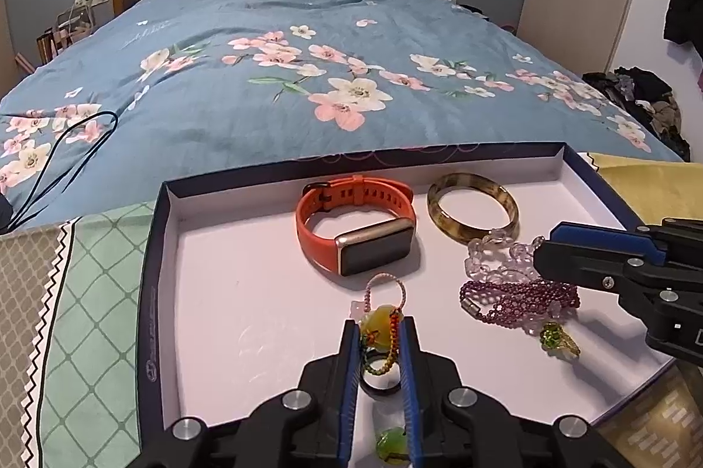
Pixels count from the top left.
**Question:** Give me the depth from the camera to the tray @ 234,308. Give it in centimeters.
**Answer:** Looks like 16.6 centimeters.

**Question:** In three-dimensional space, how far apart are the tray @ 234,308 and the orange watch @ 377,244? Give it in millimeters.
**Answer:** roughly 79 millimeters

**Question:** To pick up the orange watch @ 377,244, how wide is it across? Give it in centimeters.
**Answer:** I'd say 6.5 centimeters.

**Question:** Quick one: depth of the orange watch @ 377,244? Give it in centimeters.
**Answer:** About 17.9 centimeters.

